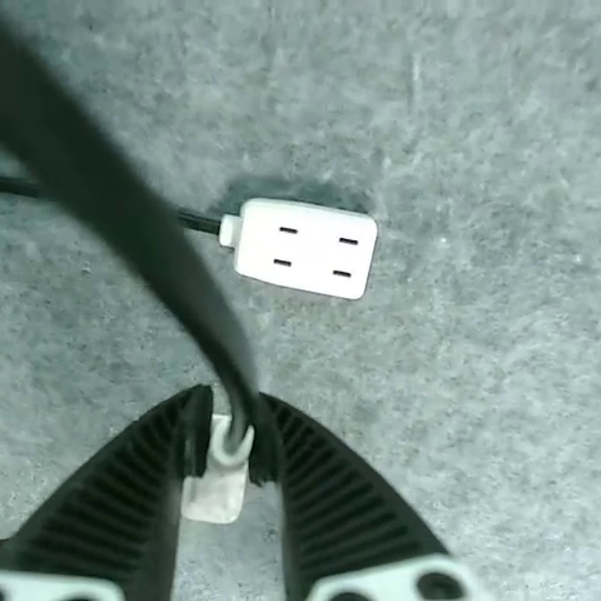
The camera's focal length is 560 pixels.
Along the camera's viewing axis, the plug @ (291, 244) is 7.9 inches out.
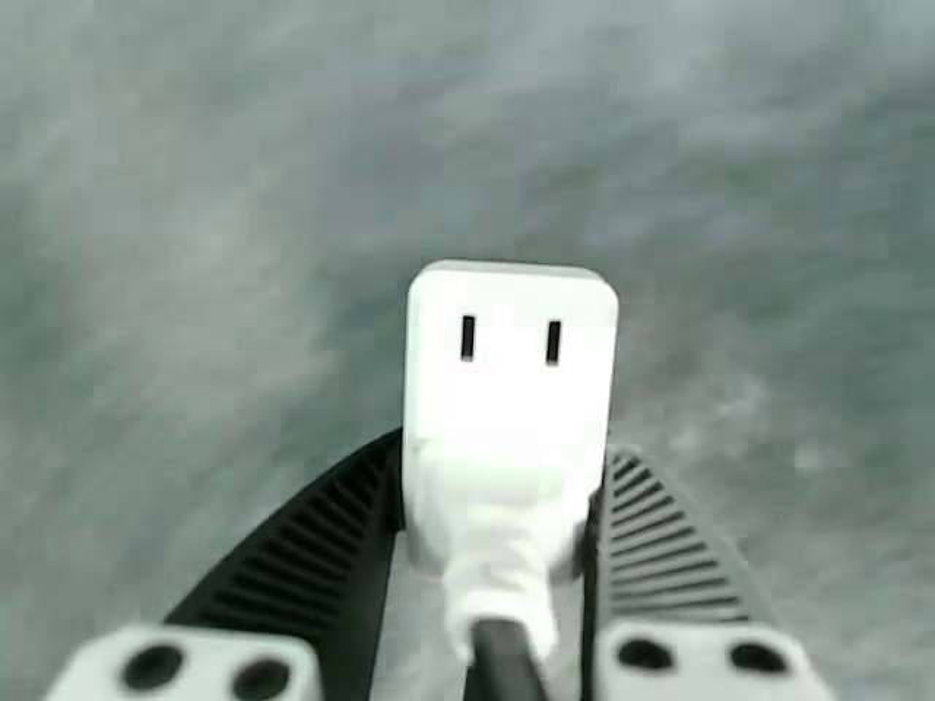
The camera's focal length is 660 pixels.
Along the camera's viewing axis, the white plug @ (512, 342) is 3.9 inches out.
